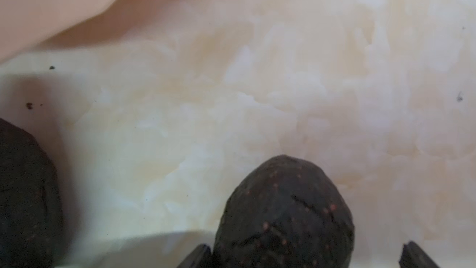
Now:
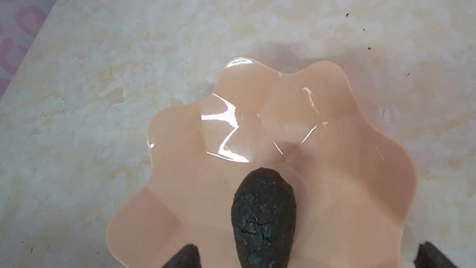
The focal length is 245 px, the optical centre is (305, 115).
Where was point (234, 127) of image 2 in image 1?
out of view
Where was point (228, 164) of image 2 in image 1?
out of view
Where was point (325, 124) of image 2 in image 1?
out of view
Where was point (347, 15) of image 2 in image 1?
out of view
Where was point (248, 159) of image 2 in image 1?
out of view
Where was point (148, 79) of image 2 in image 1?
out of view
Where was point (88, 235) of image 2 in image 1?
out of view
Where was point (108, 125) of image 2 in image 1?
out of view
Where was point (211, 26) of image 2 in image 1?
out of view
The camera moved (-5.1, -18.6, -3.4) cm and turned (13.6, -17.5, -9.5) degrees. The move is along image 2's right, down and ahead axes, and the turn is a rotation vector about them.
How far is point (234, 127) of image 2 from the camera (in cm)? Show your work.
In image 1: out of view, so can't triangulate
Depth ~ 26.2 cm
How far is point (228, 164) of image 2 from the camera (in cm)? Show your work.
In image 1: out of view, so can't triangulate
Depth ~ 26.4 cm
